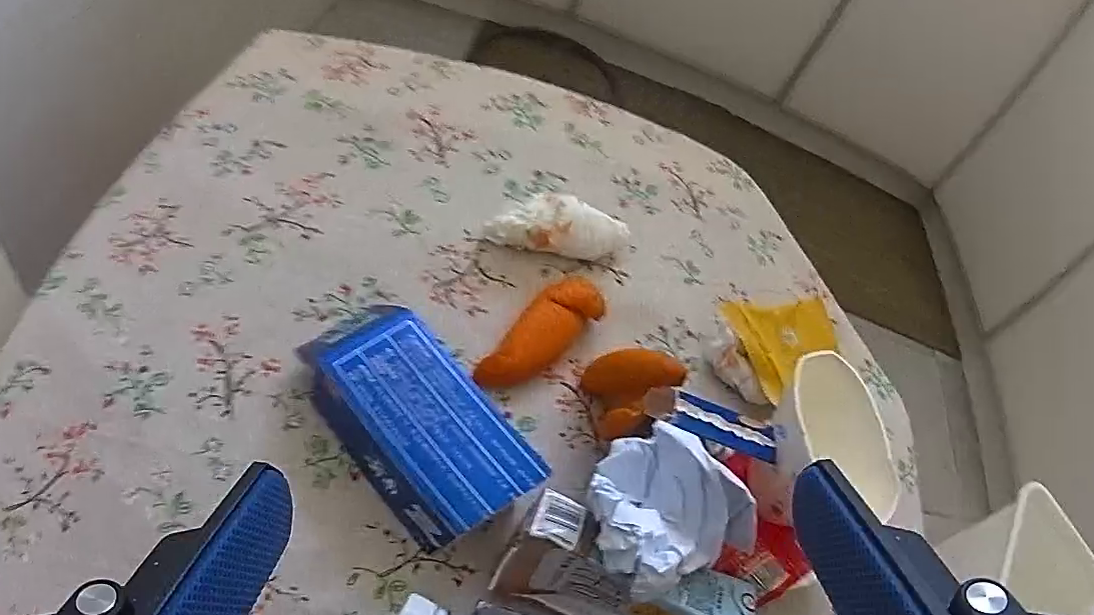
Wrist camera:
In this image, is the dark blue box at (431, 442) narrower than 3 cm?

nope

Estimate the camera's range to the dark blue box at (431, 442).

about 27.1 cm

